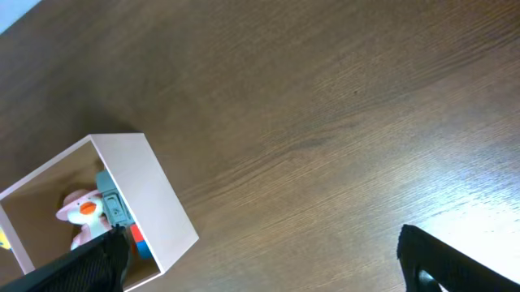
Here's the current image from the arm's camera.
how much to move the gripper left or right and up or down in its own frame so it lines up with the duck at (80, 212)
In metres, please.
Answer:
Left 0.261 metres; down 0.177 metres
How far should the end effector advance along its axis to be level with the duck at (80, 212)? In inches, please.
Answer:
9.2 inches
